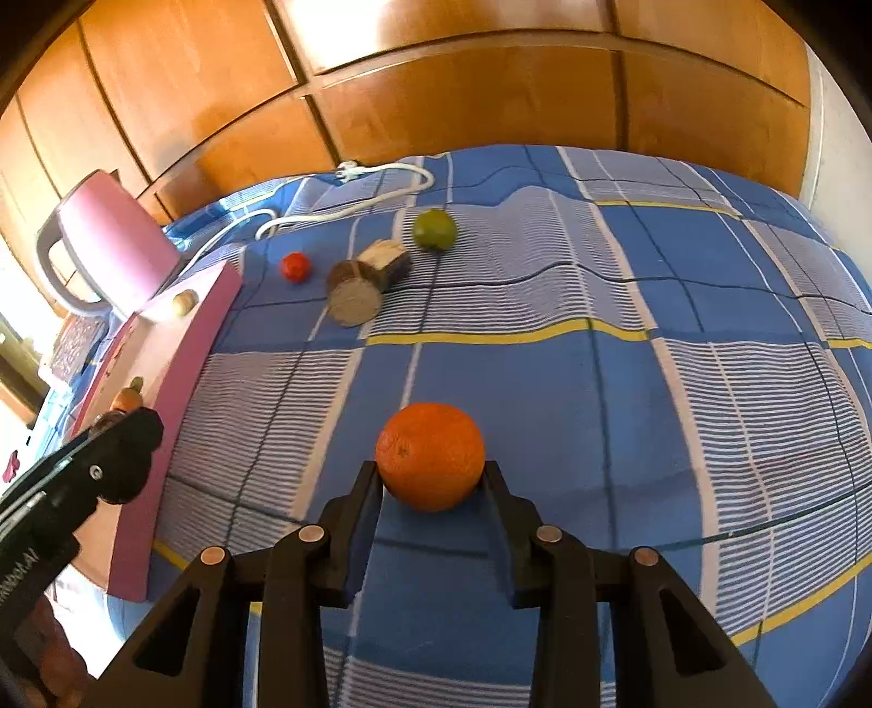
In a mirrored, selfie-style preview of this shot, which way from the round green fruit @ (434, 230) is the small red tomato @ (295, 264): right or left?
right
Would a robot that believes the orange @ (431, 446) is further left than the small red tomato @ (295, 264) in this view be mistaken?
yes
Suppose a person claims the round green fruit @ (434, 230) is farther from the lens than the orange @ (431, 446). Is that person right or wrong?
right
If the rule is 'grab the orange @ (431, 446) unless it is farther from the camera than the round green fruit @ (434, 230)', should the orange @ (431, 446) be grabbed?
yes
